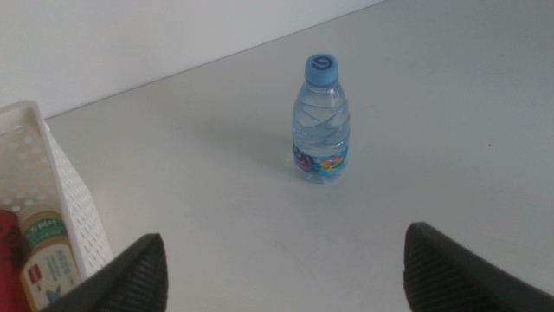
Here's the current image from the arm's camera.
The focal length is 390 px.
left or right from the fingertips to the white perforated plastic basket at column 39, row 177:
Left
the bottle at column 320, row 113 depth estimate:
15.1 in
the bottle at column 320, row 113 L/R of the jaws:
Right
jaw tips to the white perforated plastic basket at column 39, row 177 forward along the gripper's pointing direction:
11.5 in
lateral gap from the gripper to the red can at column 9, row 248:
Left: 10.8 in
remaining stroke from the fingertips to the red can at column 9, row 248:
9.4 in
